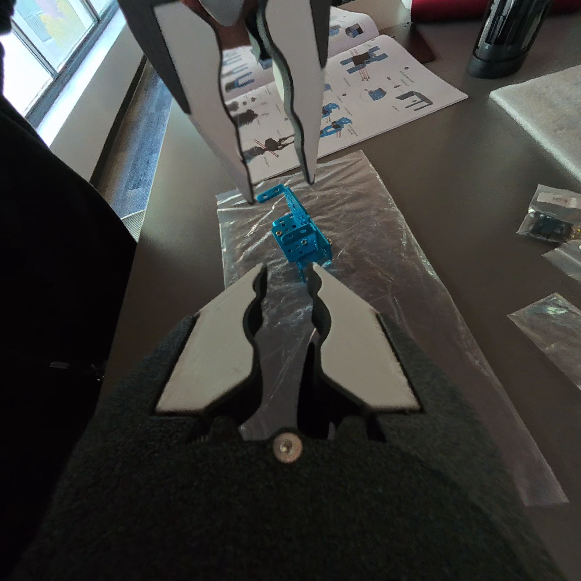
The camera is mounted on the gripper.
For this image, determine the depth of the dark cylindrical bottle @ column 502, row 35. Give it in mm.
The depth is 261 mm.
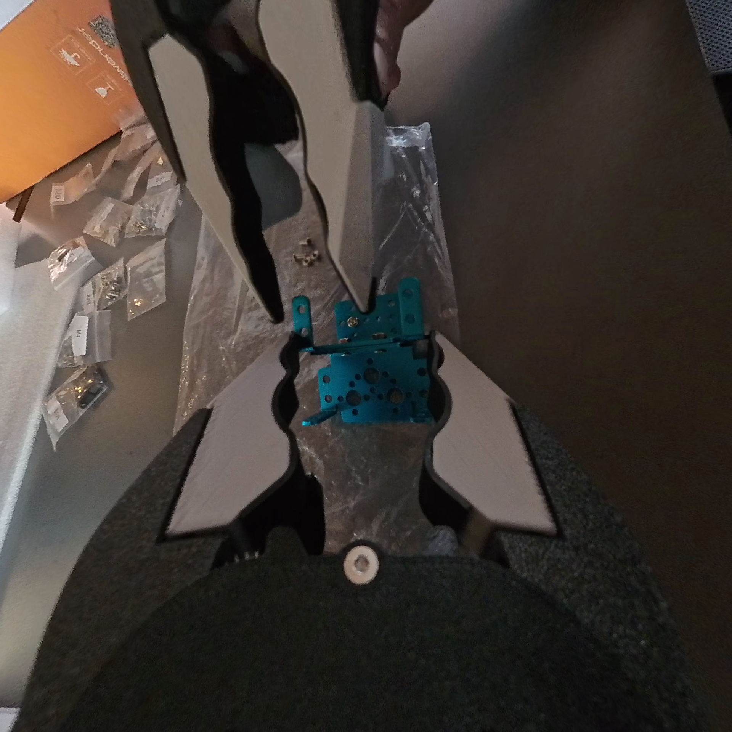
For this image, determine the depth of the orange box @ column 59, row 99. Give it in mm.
The depth is 281 mm.
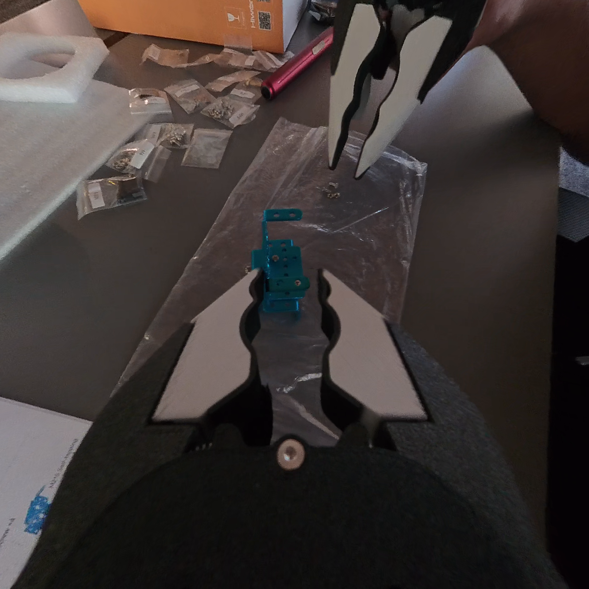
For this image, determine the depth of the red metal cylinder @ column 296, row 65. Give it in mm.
The depth is 301 mm.
